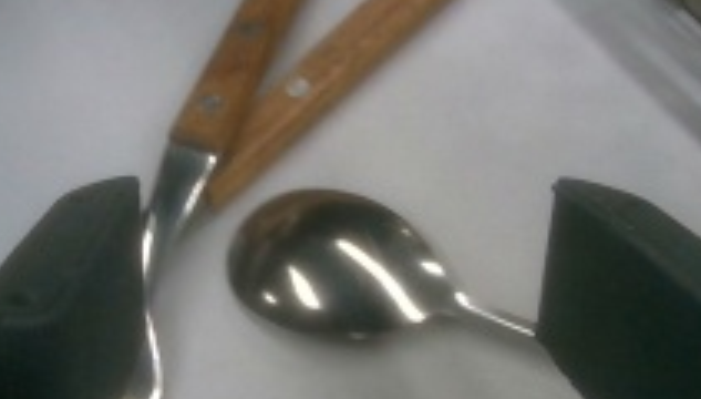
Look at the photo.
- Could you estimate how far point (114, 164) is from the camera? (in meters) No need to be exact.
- ~0.19m
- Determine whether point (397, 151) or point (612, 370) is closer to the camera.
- point (612, 370)
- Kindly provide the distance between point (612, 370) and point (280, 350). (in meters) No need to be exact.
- ~0.09m
